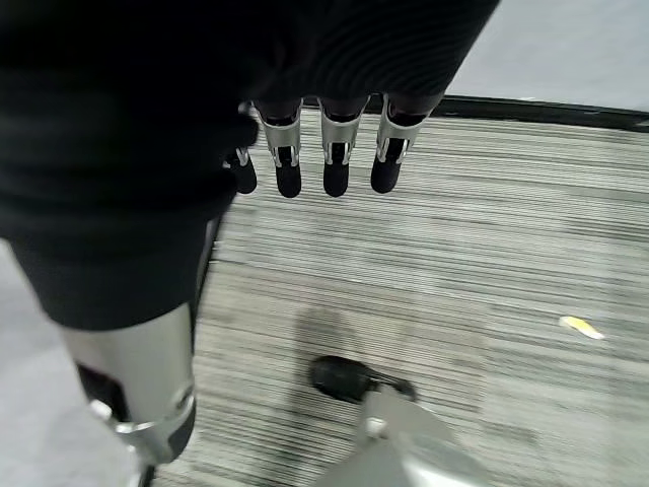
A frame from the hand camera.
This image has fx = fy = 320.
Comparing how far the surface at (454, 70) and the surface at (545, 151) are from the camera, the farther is the surface at (545, 151).
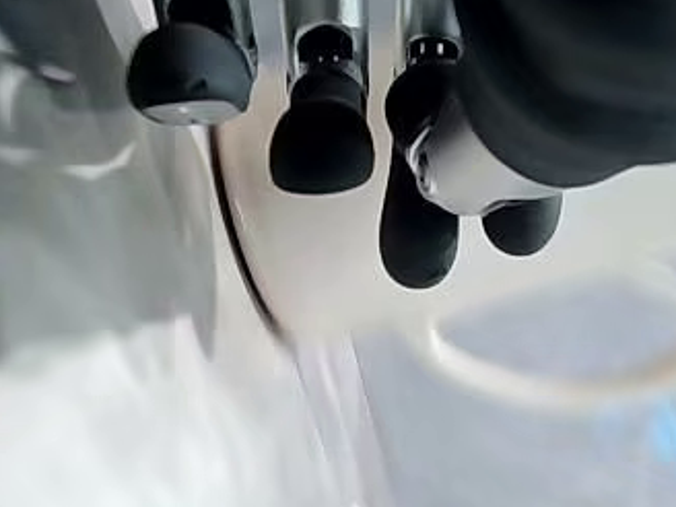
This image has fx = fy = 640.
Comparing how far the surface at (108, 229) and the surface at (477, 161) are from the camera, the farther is the surface at (108, 229).
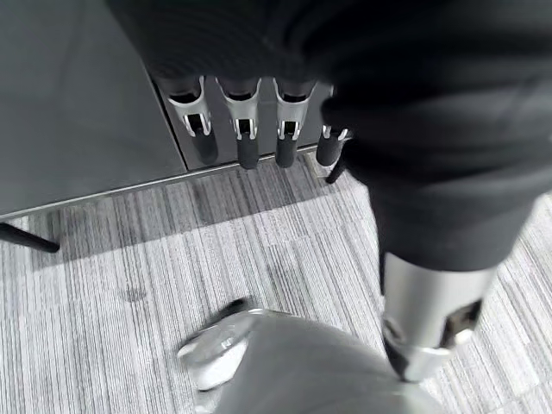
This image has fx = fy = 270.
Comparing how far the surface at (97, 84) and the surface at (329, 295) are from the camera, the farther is the surface at (329, 295).
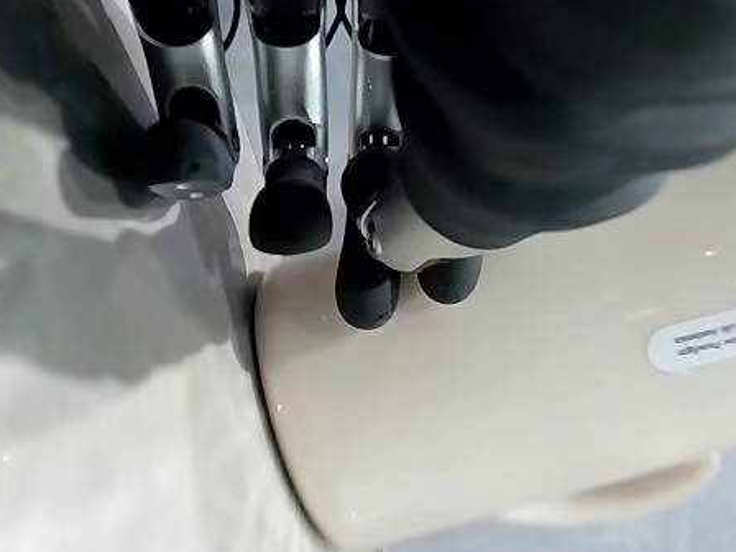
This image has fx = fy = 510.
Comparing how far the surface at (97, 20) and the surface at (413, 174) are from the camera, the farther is the surface at (97, 20).
